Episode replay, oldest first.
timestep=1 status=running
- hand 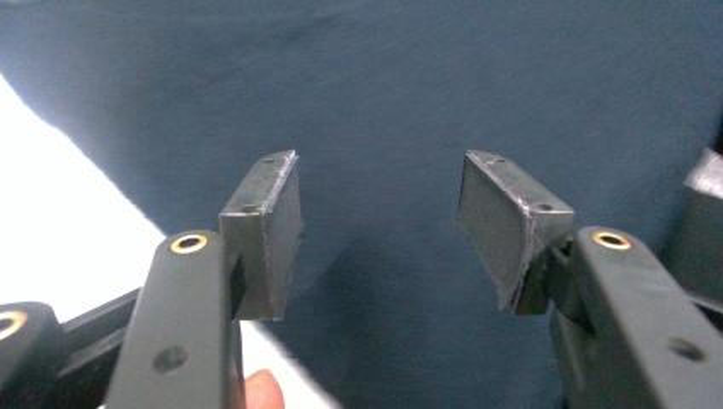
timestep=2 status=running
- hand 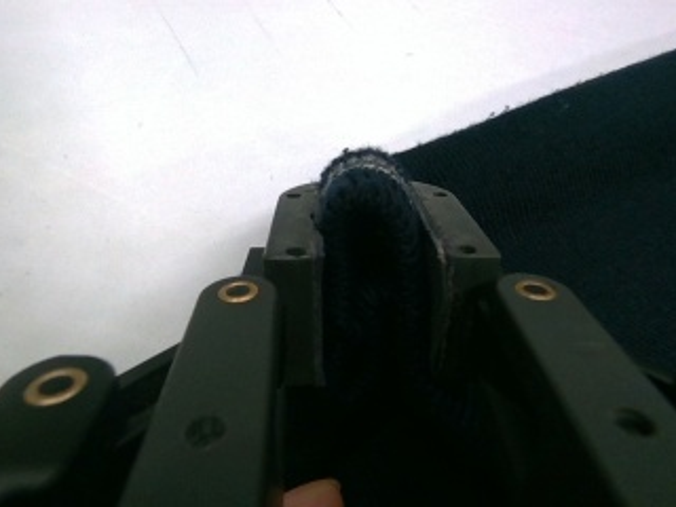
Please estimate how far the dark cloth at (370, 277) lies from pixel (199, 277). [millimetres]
About 45 millimetres.

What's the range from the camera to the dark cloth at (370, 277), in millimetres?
About 94 millimetres.

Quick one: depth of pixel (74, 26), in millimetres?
About 151 millimetres.

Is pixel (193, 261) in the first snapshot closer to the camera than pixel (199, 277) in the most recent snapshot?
Yes.

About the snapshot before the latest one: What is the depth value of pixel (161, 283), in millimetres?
About 63 millimetres.

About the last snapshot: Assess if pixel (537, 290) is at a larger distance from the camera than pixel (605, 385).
Yes.

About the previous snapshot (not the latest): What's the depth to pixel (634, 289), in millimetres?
About 61 millimetres.

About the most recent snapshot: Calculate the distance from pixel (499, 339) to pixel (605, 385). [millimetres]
About 18 millimetres.

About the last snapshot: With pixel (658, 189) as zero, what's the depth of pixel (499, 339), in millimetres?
About -56 millimetres.

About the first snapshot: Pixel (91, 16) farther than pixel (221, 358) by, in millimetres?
About 152 millimetres.

